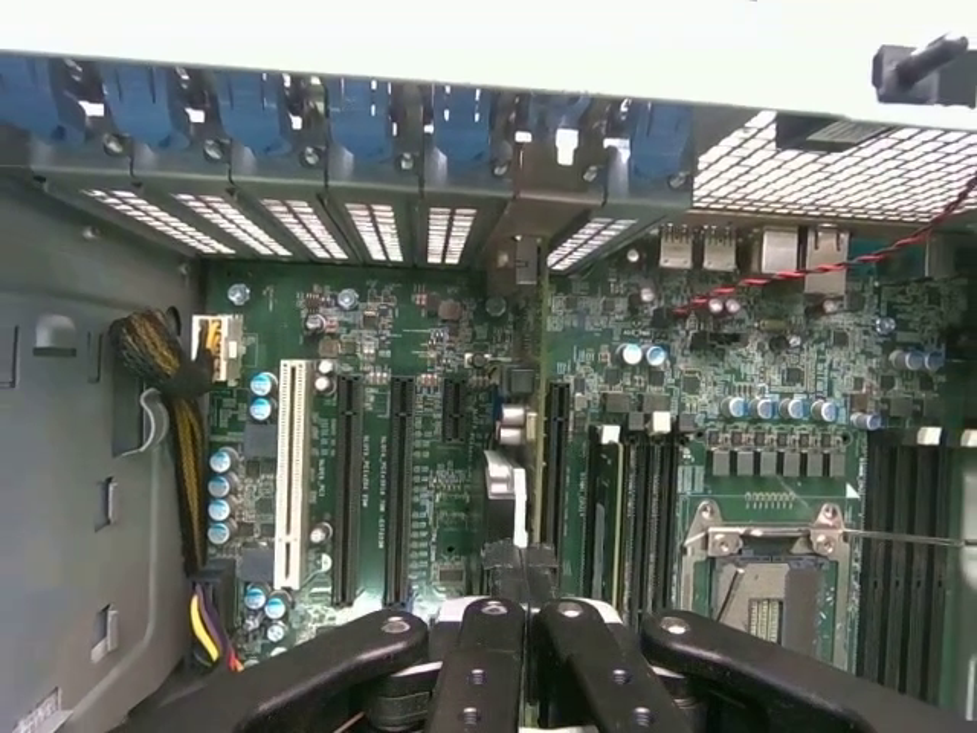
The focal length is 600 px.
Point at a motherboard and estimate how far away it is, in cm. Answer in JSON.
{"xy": [680, 443], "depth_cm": 24.3}
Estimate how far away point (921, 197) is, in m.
0.19
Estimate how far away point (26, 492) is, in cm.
14.0
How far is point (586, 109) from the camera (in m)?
0.13
